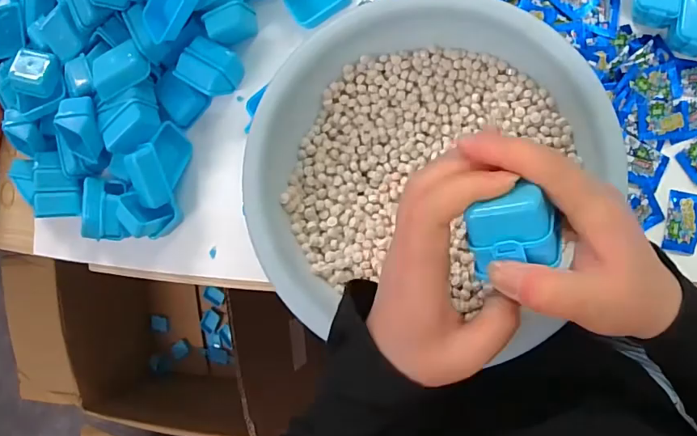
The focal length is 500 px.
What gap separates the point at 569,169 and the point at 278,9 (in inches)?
13.34

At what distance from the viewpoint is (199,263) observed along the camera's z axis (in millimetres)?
461

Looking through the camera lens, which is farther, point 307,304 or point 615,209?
point 307,304

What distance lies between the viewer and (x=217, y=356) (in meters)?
1.179

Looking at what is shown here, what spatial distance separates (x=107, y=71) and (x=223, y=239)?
193 millimetres

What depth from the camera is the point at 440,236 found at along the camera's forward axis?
8.89 inches

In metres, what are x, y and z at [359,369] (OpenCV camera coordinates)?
(0.003, 0.094, 0.303)

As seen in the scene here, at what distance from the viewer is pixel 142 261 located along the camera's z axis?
0.473 metres

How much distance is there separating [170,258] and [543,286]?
1.217ft

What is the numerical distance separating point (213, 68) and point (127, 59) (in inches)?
3.35

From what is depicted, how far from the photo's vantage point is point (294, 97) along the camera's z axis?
0.350 metres

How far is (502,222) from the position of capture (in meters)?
0.214

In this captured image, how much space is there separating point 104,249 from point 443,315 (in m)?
0.397

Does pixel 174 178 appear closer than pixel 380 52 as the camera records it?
No

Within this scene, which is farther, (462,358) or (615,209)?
(462,358)

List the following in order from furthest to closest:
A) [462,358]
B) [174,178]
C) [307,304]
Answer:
[174,178]
[307,304]
[462,358]

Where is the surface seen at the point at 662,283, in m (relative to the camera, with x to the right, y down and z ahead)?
(0.156, 0.037, 0.215)

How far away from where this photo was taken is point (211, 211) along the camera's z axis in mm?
461

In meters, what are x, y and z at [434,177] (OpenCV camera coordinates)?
(0.041, -0.019, 0.231)

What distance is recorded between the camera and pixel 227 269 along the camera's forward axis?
452 mm

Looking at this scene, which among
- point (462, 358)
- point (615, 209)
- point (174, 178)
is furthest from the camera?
point (174, 178)

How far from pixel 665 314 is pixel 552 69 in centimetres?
19.1

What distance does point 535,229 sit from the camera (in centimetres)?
21.2
